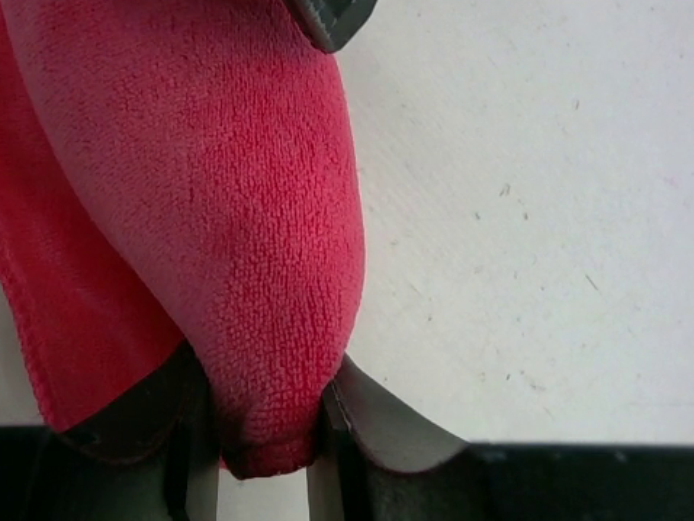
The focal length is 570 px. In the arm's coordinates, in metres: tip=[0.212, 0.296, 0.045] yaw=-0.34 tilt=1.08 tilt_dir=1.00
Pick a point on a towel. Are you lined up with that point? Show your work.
Towel: pixel (148, 129)
Spot straight below the gripper: (263, 334)
Error right in the picture ≈ -0.038 m
Error up in the picture ≈ 0.039 m
Picture right, in the arm's axes = (cos(yaw), sin(yaw)) = (cos(-0.34), sin(-0.34)) = (0.943, -0.333)
Picture up, in the arm's axes = (-sin(yaw), cos(yaw)) = (0.333, 0.943)
Move = error right × picture right + error up × picture up = -0.038 × (0.943, -0.333) + 0.039 × (0.333, 0.943) = (-0.023, 0.049) m
Target = tip + move = (0.212, 0.296) + (-0.023, 0.049) = (0.189, 0.345) m
Distance to move = √((-0.023)² + 0.049²) = 0.054 m
Lined up (within 0.02 m)? 0.054 ≥ 0.02, so no
